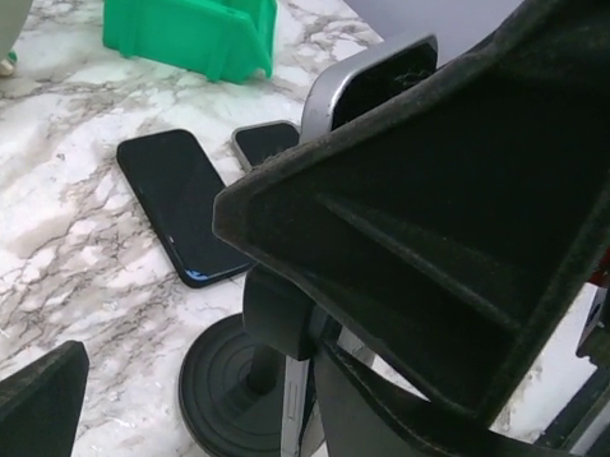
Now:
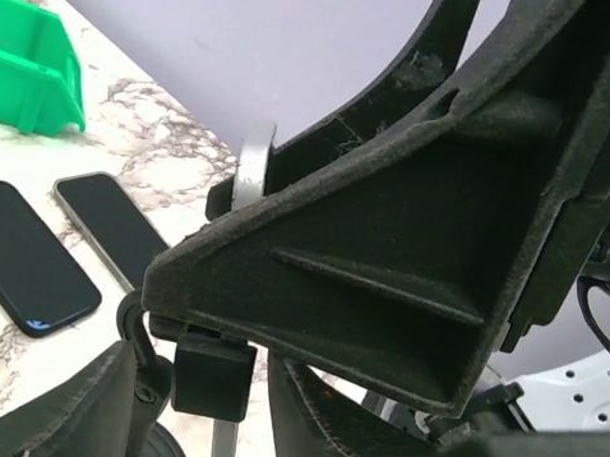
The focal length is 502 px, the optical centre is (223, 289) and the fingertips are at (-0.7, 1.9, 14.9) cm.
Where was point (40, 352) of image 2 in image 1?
[195, 303]
